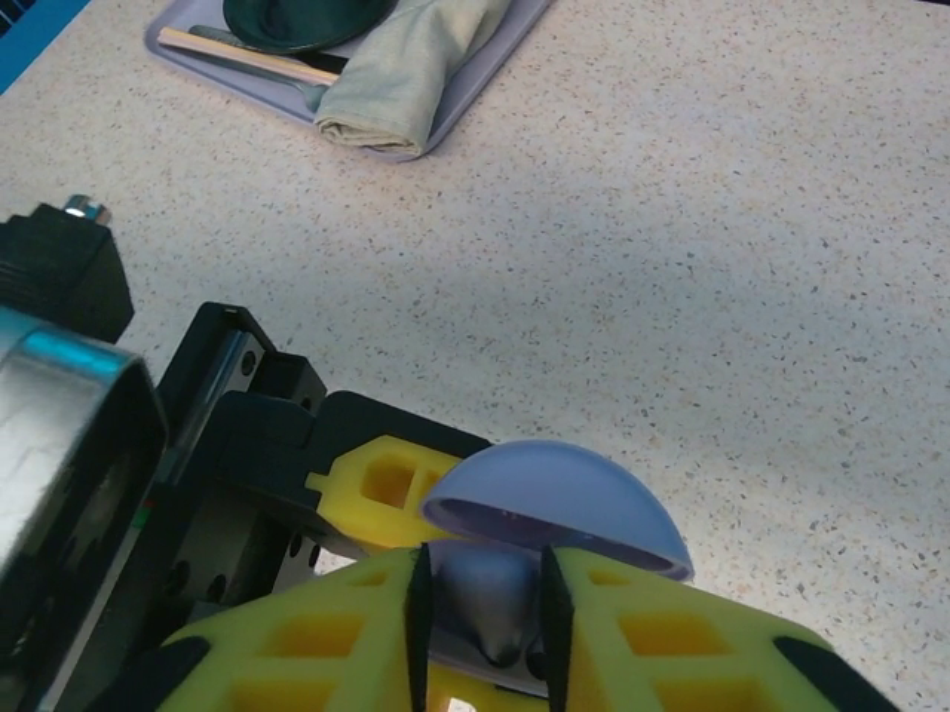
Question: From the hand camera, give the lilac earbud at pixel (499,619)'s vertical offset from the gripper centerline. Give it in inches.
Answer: 0.3 inches down

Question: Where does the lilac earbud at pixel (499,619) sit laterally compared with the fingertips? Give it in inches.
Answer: 0.1 inches right

